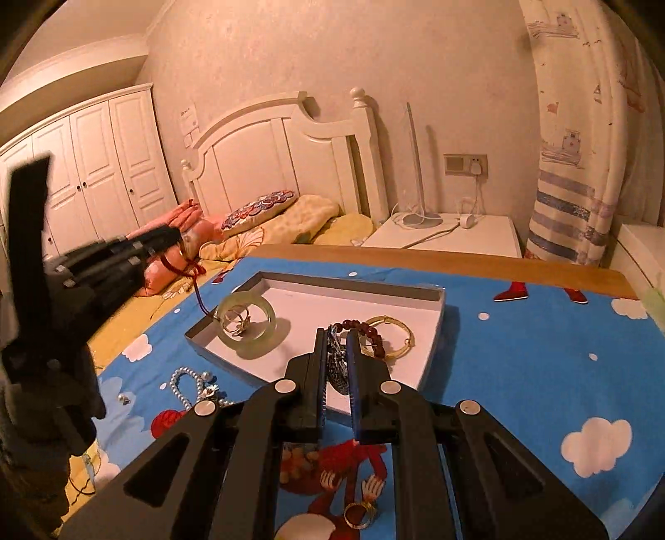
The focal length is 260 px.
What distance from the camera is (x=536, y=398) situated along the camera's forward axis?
15.3cm

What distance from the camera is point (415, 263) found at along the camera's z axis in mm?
389

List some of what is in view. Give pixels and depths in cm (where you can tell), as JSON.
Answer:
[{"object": "dark silvery ornament", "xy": [338, 369]}, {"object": "white nightstand", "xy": [477, 236], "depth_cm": 73.2}, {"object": "gold bangle", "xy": [397, 334]}, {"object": "pearl necklace", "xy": [187, 385]}, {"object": "blue cartoon cloth", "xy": [520, 365], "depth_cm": 18.9}, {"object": "red bead bracelet", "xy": [365, 326]}]

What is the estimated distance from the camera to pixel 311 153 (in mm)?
1093

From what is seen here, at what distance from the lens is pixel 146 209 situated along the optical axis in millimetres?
1774

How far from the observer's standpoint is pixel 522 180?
0.732m

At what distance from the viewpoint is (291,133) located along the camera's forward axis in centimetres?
108.2

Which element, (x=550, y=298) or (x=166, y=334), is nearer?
(x=550, y=298)

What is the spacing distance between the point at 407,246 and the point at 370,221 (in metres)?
0.330

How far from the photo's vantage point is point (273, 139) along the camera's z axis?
1146 mm

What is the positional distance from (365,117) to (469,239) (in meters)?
0.601

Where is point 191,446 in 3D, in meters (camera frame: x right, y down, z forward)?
(-0.036, 0.043, 0.046)

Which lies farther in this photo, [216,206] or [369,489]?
[216,206]

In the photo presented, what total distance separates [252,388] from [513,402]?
256 millimetres

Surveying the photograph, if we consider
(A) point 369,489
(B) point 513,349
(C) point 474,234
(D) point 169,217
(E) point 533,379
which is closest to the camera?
(A) point 369,489

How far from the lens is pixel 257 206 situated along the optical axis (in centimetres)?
101.8

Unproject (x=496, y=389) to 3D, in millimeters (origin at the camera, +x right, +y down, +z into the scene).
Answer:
(145, 102, 180)

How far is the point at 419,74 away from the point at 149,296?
145.3 centimetres
